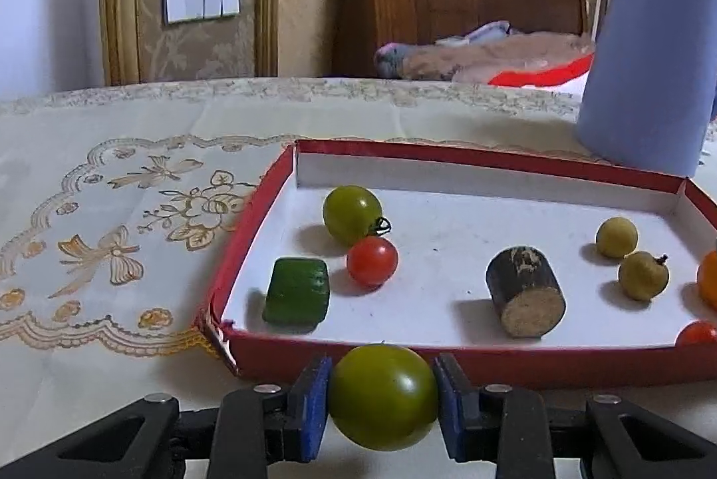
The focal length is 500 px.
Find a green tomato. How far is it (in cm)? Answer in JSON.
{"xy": [380, 392], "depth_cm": 13.0}
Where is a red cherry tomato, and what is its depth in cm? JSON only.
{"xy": [373, 257], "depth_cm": 25.4}
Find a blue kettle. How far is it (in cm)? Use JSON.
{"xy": [654, 92], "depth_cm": 42.7}
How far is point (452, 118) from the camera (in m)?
0.527
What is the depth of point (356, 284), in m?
0.266
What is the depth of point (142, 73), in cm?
83.5
